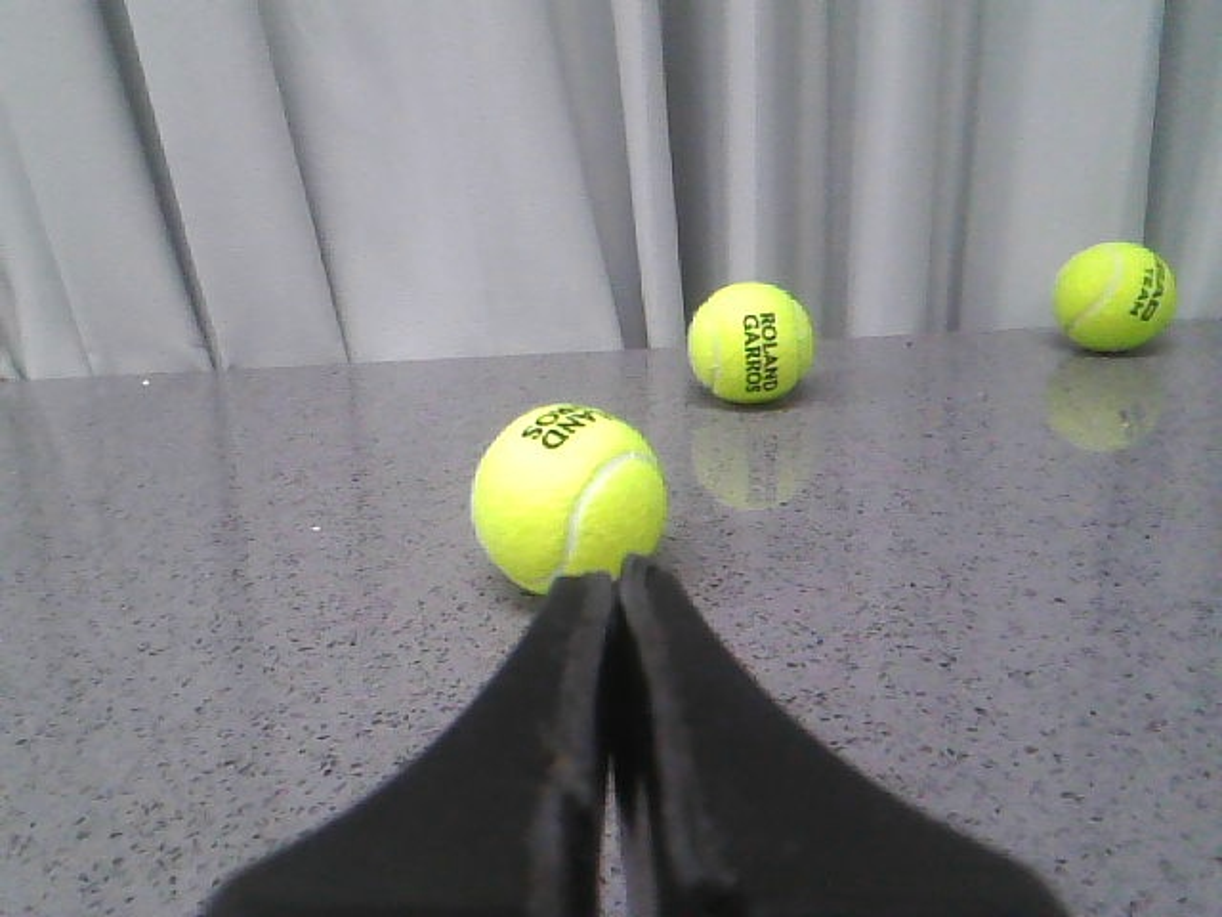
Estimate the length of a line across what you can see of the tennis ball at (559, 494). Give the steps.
Real size ≈ 6.6 cm
Opposite edges: (473, 516), (660, 470)
Apparent size = √((660 − 473)² + (516 − 470)²) = 193 px
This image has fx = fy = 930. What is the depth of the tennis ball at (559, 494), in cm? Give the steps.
Depth = focal length × real size / apparent size = 930 × 6.6 / 193 = 31.8 cm
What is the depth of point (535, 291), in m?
0.646
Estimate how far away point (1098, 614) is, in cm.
30.1
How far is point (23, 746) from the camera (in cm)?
27.4
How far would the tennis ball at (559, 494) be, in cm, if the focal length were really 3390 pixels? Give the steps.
Depth = focal length × real size / apparent size = 3390 × 6.6 / 193 = 115.9 cm
